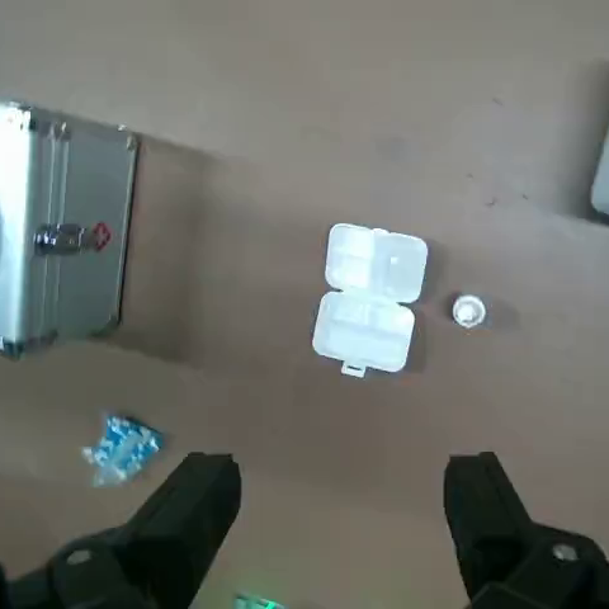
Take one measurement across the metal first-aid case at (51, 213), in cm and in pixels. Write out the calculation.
Physical size ≈ 23.4 cm
Edge pixels: (51, 112), (51, 341)
Size in pixels = 341 − 112 = 229 px
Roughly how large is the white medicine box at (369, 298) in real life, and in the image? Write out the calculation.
Physical size ≈ 16.6 cm
Edge pixels: (357, 376), (381, 228)
Size in pixels = √((381 − 357)² + (376 − 228)²) = 150 px
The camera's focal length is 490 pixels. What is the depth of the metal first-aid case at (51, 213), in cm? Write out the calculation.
Distance = focal length × physical size ÷ size in pixels = 490 × 23.4 ÷ 229 = 50.1 cm
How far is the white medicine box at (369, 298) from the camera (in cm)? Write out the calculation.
Distance = focal length × physical size ÷ size in pixels = 490 × 16.6 ÷ 150 = 54.2 cm
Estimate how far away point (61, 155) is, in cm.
47.9
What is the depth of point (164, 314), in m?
0.625
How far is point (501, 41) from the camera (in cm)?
49.7
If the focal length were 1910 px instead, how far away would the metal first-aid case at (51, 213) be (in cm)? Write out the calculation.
Distance = focal length × physical size ÷ size in pixels = 1910 × 23.4 ÷ 229 = 195.2 cm
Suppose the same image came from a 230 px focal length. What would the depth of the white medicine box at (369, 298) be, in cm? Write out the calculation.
Distance = focal length × physical size ÷ size in pixels = 230 × 16.6 ÷ 150 = 25.5 cm
